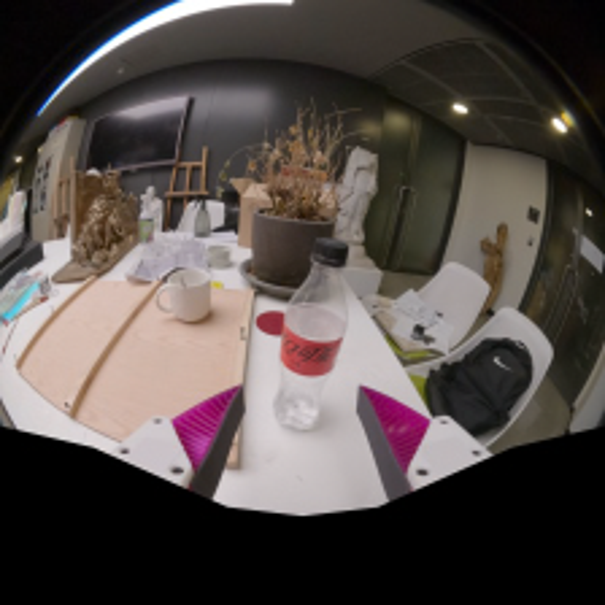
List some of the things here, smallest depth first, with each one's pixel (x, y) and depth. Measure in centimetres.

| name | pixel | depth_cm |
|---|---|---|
| clear plastic bottle | [317, 314] | 20.3 |
| white mug | [190, 290] | 40.4 |
| red round coaster | [271, 322] | 50.2 |
| white mug | [217, 255] | 69.0 |
| clear plastic bottle | [144, 220] | 77.3 |
| cardboard box | [255, 198] | 84.2 |
| clear plastic bottle | [201, 217] | 96.0 |
| white chair | [455, 290] | 110.9 |
| white statue | [152, 206] | 189.8 |
| wooden easel | [187, 193] | 209.3 |
| white statue | [357, 187] | 209.4 |

